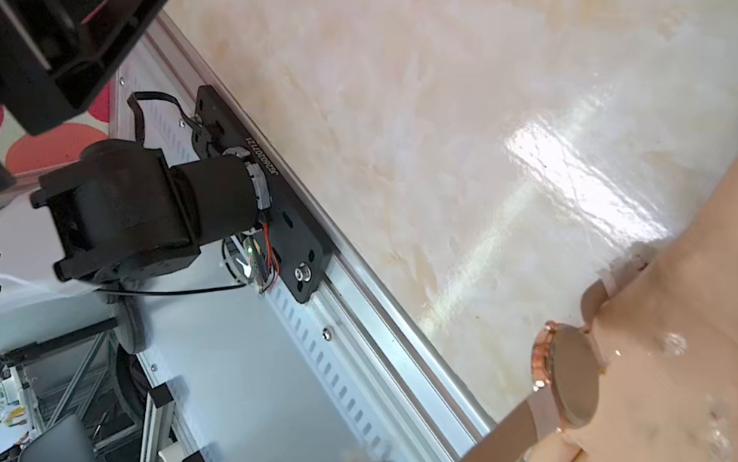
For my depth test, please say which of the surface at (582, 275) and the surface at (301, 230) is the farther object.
the surface at (301, 230)

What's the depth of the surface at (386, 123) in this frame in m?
about 0.303 meters

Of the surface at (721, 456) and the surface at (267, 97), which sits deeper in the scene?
the surface at (267, 97)

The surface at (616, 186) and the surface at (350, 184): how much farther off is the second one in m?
about 0.126 meters

